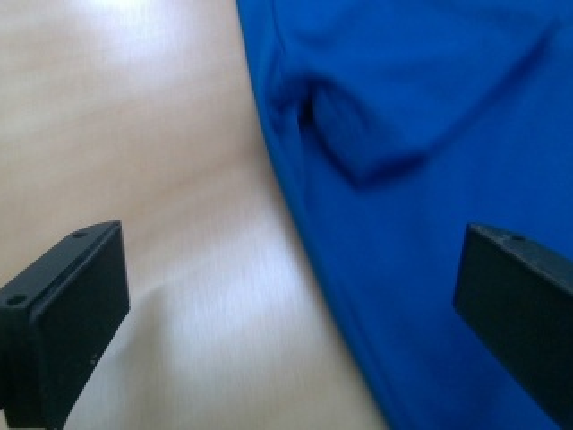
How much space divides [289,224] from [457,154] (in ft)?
0.22

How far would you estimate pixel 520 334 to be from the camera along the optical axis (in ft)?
0.25

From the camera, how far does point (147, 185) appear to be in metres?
0.13

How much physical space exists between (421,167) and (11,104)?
0.15 metres

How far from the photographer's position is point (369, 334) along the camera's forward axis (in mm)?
97

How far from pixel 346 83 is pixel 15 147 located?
12.6cm

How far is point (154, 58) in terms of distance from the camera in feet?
0.53

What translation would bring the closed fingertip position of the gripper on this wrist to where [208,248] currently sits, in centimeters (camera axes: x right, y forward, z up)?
(-2.6, 0.7, -0.4)

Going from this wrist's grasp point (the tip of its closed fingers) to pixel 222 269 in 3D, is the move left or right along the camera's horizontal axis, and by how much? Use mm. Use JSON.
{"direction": "left", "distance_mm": 21}

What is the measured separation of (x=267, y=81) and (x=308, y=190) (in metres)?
0.06

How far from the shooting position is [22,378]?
0.06 m

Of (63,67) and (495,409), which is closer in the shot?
(495,409)

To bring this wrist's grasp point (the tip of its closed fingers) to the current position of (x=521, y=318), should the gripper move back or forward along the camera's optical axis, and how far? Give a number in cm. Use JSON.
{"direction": "back", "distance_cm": 3.6}

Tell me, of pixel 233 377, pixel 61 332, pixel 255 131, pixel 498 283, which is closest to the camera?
pixel 61 332

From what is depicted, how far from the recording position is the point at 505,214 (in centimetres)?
13.1

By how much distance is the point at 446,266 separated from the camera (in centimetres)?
11.1

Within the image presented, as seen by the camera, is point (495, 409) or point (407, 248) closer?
point (495, 409)

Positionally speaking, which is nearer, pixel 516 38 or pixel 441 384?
pixel 441 384

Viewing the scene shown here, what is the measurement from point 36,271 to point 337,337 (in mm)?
77

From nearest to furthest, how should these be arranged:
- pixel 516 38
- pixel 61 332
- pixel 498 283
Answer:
pixel 61 332 < pixel 498 283 < pixel 516 38

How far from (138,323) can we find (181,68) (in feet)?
0.34

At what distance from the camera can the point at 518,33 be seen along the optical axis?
0.18 m

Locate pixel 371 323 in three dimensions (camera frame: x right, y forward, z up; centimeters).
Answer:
(2.1, 9.9, -2.7)

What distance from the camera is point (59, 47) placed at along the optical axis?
16.0 cm

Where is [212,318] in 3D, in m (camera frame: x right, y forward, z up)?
(-0.022, 0.110, -0.030)

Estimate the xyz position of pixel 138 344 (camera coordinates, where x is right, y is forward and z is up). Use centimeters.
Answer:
(-4.1, 10.5, -3.6)

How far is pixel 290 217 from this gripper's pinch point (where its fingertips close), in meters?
0.01
